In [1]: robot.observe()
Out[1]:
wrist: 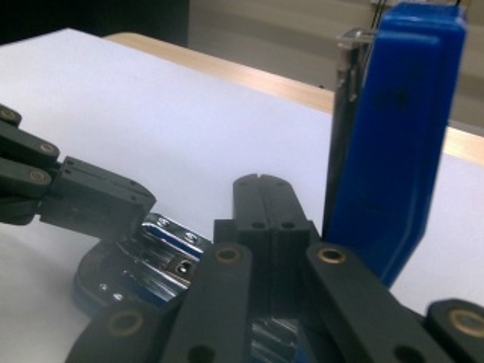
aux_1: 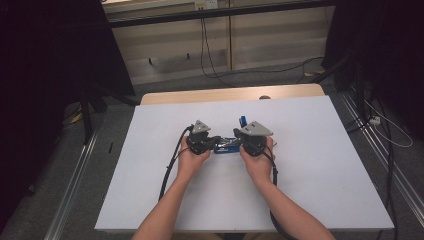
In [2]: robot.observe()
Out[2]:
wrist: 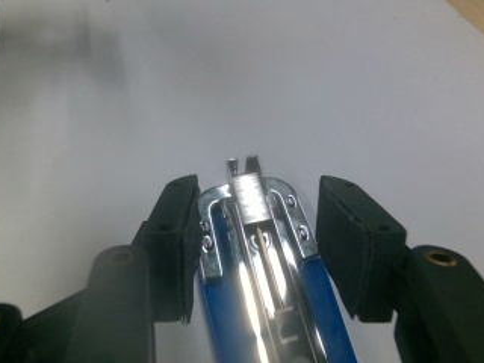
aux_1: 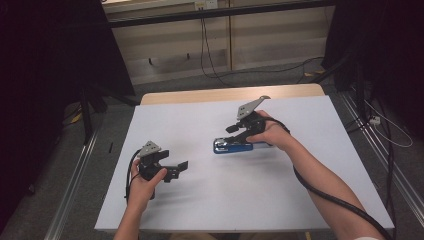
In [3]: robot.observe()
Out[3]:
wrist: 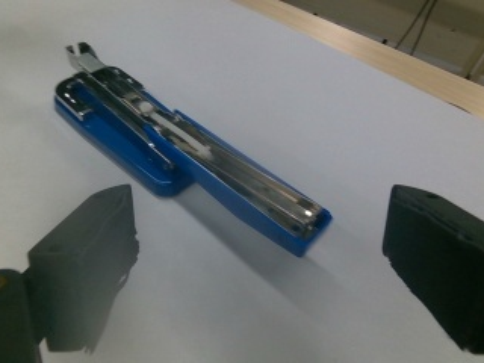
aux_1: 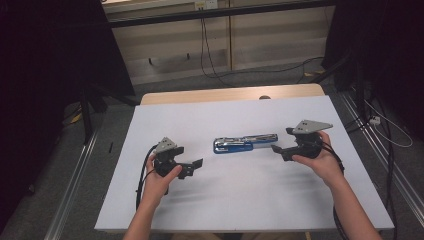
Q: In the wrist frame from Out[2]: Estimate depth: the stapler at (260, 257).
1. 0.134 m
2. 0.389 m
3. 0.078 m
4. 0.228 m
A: 1.
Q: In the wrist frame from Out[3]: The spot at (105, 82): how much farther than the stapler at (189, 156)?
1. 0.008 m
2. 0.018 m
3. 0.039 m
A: 3.
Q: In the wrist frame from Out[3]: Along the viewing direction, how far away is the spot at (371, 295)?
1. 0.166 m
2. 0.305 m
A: 1.
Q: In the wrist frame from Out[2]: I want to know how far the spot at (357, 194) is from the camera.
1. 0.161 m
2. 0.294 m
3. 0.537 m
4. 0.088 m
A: 4.
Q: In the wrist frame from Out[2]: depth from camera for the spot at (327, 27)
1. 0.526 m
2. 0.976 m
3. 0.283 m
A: 3.
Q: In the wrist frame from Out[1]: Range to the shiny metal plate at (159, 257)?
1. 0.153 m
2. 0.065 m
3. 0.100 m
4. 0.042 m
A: 1.
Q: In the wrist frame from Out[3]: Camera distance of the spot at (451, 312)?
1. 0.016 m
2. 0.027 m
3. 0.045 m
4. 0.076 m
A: 4.
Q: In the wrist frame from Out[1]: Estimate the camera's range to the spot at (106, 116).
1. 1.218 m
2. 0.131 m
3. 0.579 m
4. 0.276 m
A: 4.
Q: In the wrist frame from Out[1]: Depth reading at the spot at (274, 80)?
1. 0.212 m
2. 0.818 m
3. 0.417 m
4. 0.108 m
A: 3.
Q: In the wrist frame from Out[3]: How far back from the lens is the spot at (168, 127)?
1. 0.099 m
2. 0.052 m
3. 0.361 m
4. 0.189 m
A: 4.
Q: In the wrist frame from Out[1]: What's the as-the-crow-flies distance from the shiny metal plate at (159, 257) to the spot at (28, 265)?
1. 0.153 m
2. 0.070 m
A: 2.
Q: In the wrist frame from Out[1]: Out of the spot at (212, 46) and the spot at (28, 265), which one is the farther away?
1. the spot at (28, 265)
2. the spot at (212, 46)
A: 2.
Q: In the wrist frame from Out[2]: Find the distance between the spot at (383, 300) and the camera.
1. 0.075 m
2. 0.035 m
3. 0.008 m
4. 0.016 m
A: 1.
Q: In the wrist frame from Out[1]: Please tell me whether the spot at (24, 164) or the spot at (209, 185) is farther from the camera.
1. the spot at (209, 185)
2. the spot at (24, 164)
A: 1.
